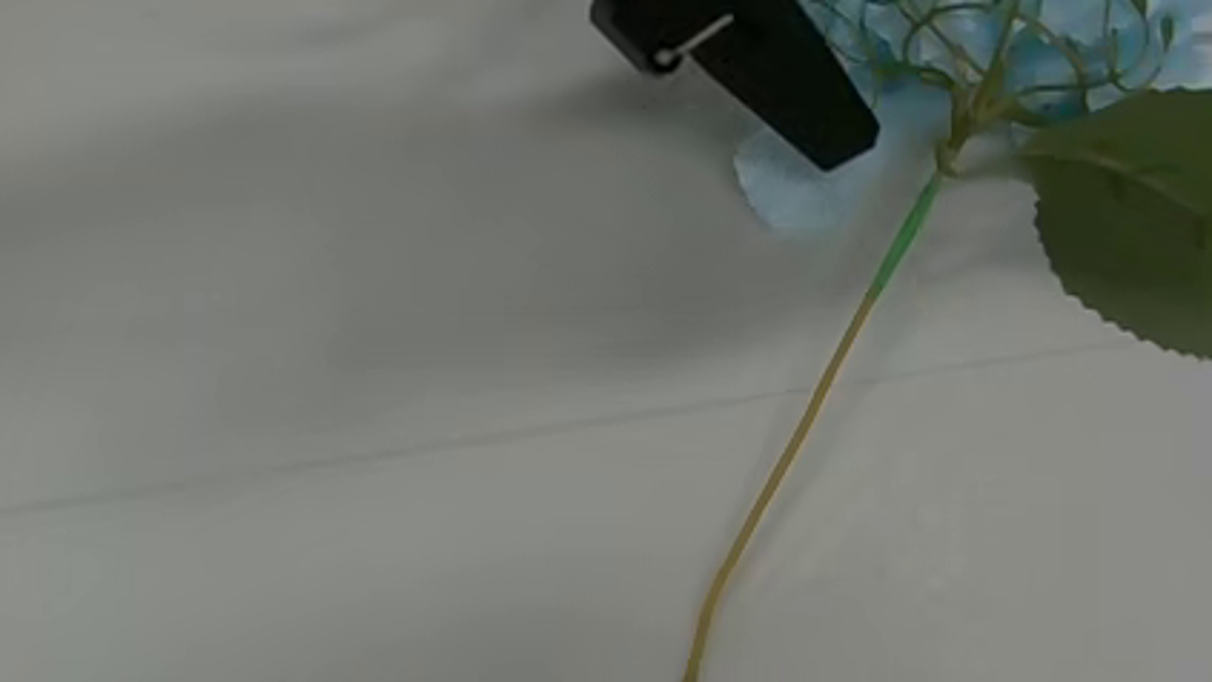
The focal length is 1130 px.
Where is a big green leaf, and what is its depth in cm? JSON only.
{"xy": [1190, 224], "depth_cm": 34.8}
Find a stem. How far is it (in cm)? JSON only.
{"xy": [924, 204], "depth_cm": 37.5}
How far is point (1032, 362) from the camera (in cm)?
35.1
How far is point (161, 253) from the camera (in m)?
0.40
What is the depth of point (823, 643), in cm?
32.4
